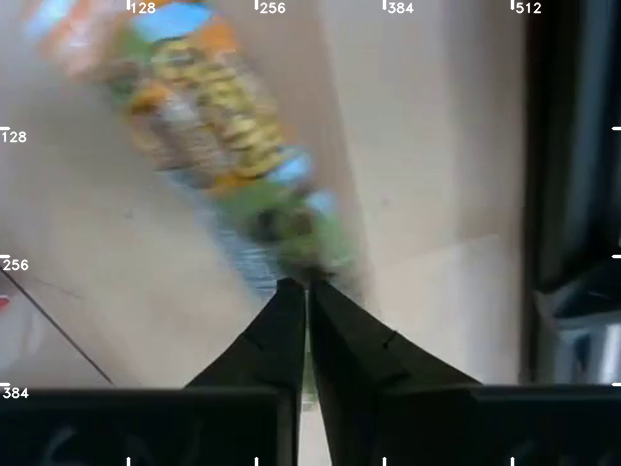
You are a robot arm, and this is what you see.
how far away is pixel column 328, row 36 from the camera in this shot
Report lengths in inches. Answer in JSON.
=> {"estimate_in": 4.1}
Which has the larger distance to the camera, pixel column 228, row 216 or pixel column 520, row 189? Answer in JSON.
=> {"estimate": "pixel column 520, row 189"}
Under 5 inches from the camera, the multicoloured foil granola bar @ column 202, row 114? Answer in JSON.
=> {"estimate": true}
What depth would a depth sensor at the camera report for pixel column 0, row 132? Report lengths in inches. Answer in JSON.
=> {"estimate_in": 3.8}
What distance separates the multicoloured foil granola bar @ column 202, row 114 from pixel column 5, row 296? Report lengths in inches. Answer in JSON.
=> {"estimate_in": 3.2}
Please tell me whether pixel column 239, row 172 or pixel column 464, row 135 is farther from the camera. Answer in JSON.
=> {"estimate": "pixel column 464, row 135"}
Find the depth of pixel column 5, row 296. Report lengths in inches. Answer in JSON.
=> {"estimate_in": 4.5}
